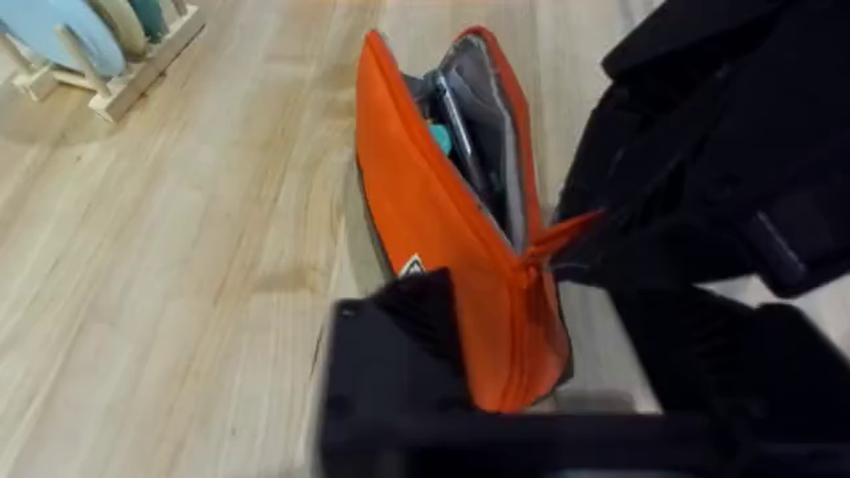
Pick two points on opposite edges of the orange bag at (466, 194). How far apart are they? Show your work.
Real span ≈ 20.1 cm
Edge pixels: (374, 31), (566, 368)
Apparent span = √((566 - 374)² + (368 - 31)²) = 388 px
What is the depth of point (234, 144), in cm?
35.1
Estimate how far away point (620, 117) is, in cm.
15.3
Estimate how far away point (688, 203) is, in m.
0.107
